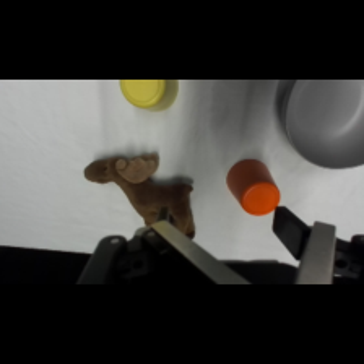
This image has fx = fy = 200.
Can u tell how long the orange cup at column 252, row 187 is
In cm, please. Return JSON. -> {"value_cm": 9.3}
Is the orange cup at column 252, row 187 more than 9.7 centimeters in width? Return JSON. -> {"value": false}
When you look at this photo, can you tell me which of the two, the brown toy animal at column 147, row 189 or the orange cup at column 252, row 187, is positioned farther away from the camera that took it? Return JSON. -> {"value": "brown toy animal"}
